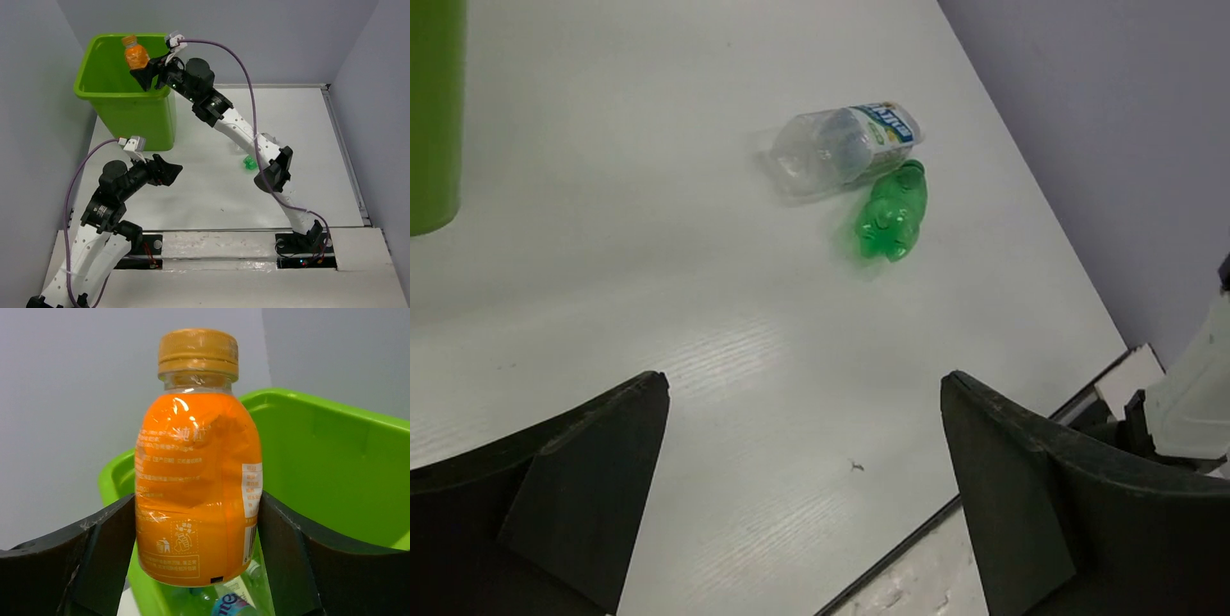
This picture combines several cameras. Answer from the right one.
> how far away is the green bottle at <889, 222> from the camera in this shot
46.5 cm
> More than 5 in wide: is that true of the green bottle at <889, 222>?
nope
